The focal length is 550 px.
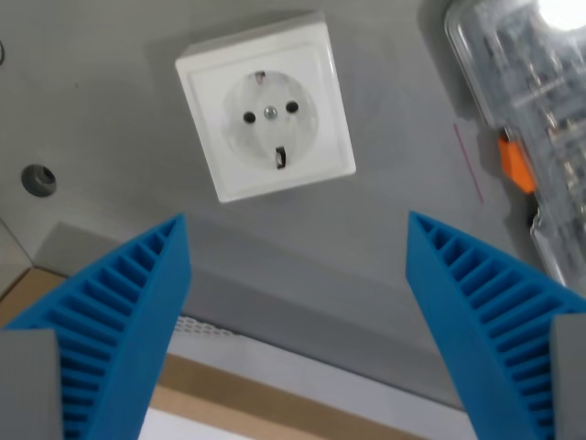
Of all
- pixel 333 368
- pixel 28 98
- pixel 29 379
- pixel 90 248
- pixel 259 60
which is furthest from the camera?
pixel 333 368

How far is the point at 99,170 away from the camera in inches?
11.02

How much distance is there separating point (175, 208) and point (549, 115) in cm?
18.4

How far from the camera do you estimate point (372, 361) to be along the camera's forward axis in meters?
0.33

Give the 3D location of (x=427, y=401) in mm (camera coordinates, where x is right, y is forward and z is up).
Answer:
(79, 335, -101)

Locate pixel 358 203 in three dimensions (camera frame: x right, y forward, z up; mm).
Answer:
(33, 286, 15)

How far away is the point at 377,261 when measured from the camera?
0.30 m

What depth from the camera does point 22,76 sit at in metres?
0.26

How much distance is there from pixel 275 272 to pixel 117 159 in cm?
10.0

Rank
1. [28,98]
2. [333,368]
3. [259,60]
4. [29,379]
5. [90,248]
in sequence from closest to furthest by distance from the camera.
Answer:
1. [29,379]
2. [259,60]
3. [28,98]
4. [90,248]
5. [333,368]

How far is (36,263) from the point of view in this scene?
0.988 ft

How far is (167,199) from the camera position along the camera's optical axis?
0.29m

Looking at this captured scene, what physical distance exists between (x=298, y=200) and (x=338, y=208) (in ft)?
0.07

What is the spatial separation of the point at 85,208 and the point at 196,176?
0.199 feet

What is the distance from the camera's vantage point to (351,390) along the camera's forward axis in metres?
0.32

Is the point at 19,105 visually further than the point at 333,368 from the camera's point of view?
No

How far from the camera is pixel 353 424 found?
0.954ft

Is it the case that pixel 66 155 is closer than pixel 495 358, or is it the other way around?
pixel 495 358

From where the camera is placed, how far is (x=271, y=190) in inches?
9.28

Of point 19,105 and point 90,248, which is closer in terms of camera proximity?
point 19,105

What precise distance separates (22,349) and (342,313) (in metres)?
0.23

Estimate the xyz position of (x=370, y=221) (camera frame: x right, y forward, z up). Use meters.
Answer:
(0.040, 0.290, 0.006)

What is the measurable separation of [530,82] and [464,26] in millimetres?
39
